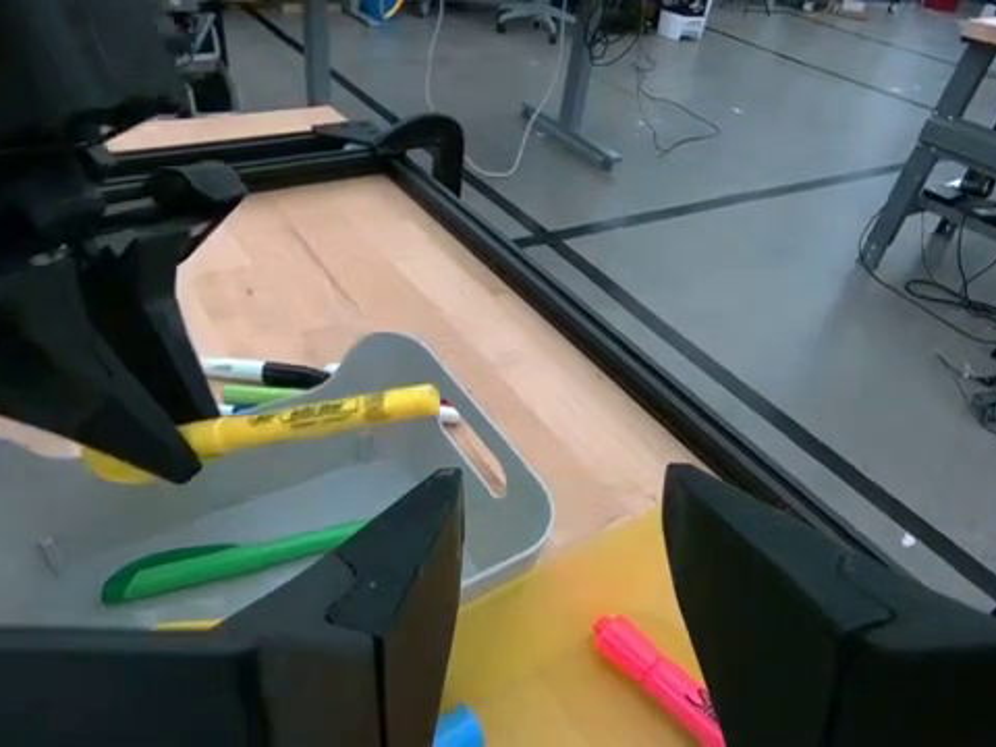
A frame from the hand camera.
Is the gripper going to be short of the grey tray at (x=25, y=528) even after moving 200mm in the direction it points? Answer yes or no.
no
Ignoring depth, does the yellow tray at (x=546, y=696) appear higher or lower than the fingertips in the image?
lower
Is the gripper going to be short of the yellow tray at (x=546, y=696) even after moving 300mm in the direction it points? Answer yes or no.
no
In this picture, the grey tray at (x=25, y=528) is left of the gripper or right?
left
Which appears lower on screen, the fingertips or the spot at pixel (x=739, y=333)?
the fingertips
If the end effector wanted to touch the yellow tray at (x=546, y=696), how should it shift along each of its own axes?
right by 11mm, down by 160mm, forward by 113mm
